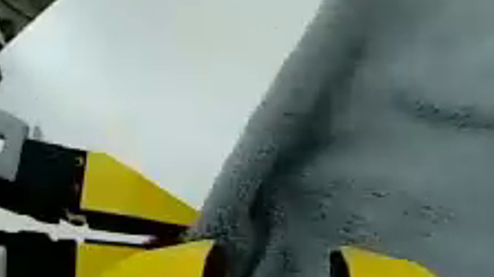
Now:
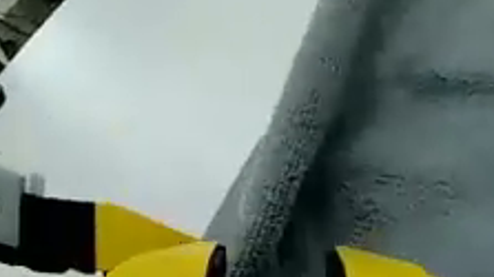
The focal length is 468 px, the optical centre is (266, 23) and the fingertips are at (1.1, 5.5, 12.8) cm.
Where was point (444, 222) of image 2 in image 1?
[426, 242]
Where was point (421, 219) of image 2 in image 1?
[404, 237]
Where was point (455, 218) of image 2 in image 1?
[436, 239]
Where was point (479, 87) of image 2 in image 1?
[468, 120]
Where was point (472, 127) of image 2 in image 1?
[459, 156]
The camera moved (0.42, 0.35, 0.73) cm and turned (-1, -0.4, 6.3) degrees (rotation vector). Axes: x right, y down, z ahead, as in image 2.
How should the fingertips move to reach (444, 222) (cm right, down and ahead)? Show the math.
Same point in image 1: (426, 242)
Lens distortion: too large to triangulate
Depth by eye ≈ 13.4 cm
Right of the camera ≈ 5.7 cm
Down from the camera ≈ 6.4 cm
Offset = (right, down, depth) - fingertips = (5.7, 6.4, 13.4) - (1.1, 5.5, 12.8) = (4.6, 0.9, 0.6) cm
Between the fingers? maybe
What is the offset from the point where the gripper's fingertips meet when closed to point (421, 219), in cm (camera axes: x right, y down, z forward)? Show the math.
Same point in image 1: (404, 237)
Lens distortion: too large to triangulate
Depth by eye ≈ 13.6 cm
Right of the camera ≈ 5.0 cm
Down from the camera ≈ 6.3 cm
Offset = (right, down, depth) - fingertips = (5.0, 6.3, 13.6) - (1.1, 5.5, 12.8) = (3.9, 0.8, 0.8) cm
Between the fingers? maybe
